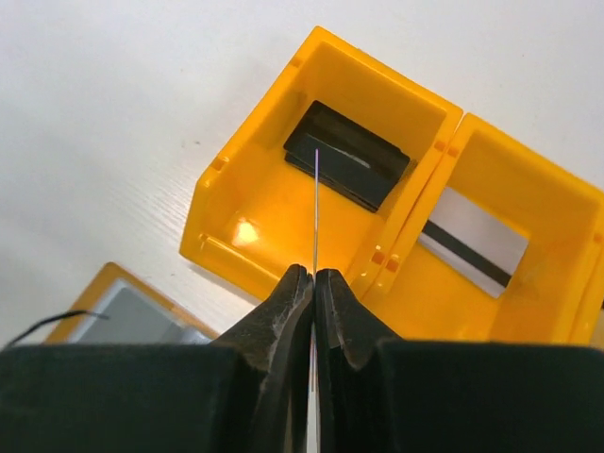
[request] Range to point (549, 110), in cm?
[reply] ~37 cm.
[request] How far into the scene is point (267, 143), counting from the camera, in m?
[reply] ~0.29 m.
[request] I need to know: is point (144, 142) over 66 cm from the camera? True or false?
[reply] False.
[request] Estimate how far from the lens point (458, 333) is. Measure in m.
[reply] ~0.31 m.
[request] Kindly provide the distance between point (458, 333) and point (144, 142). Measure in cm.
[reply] ~29 cm.
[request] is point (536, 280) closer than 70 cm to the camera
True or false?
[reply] True.
